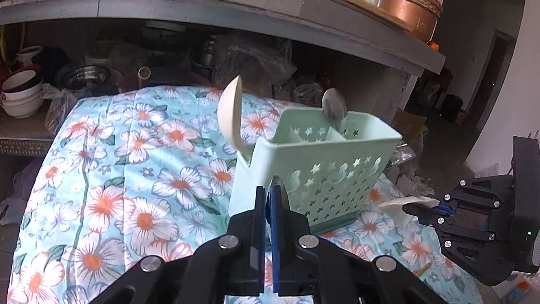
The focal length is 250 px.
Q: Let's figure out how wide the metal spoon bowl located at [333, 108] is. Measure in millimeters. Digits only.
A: 37
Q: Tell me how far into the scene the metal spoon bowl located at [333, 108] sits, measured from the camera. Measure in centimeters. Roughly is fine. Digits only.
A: 28
